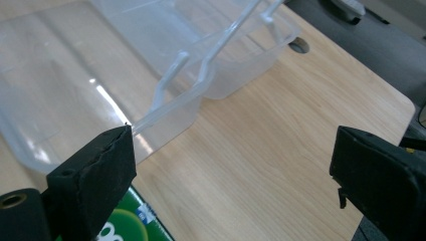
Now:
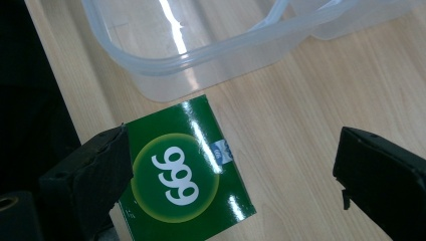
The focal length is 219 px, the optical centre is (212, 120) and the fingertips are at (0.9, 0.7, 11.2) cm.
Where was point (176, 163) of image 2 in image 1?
[107, 236]
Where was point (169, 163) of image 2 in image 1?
[101, 238]
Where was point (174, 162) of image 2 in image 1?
[105, 236]
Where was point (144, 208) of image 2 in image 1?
out of view
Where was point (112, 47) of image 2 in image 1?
[35, 162]
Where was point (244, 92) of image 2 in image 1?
[171, 157]
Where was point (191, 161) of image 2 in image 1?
[121, 230]
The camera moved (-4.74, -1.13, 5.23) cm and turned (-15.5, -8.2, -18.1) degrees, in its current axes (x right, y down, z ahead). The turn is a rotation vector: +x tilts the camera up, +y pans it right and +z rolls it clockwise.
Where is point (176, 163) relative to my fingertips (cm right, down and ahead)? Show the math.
Match in image 1: (107, 236)
Lens distortion: small
Corrected for the turn = (107, 236) rotated by (15.5, 8.2, 18.1) degrees = (132, 137)
Disparity in x = 132 - 176 = -44 px
Pixels from centre = 132 - 212 = -80 px
Depth = (focal length * move right - pixels from centre * move ahead) / disparity = (219 * (-4.74) - (-80) * 5.23) / (-44) = (-1038.06 - (-418.4)) / (-44) = -619.66 / (-44) = 14.1 cm
Right of the camera = (x - centre x) * depth / focal length = (176 - 212) * 14.1 / 219 = -2.3 cm
Down from the camera = (y - centre y) * depth / focal length = (163 - 120) * 14.1 / 219 = 2.8 cm
Offset = (right, down, depth) - fingertips = (-2.3, 2.8, 14.1) - (0.9, 0.7, 11.2) = (-3.2, 2.1, 2.9) cm
If I closed now, would that point be between the fingertips? no
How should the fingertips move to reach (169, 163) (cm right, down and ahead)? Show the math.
Match in image 1: (101, 238)
Lens distortion: small
Corrected for the turn = (101, 238) rotated by (15.5, 8.2, 18.1) degrees = (127, 137)
Disparity in x = 127 - 169 = -42 px
Pixels from centre = 127 - 212 = -85 px
Depth = (focal length * move right - pixels from centre * move ahead) / disparity = (219 * (-4.74) - (-85) * 5.23) / (-42) = (-1038.06 - (-444.55)) / (-42) = -593.51 / (-42) = 14.1 cm
Right of the camera = (x - centre x) * depth / focal length = (169 - 212) * 14.1 / 219 = -2.8 cm
Down from the camera = (y - centre y) * depth / focal length = (163 - 120) * 14.1 / 219 = 2.8 cm
Offset = (right, down, depth) - fingertips = (-2.8, 2.8, 14.1) - (0.9, 0.7, 11.2) = (-3.7, 2.1, 2.9) cm
If I closed now, would that point be between the fingertips? no
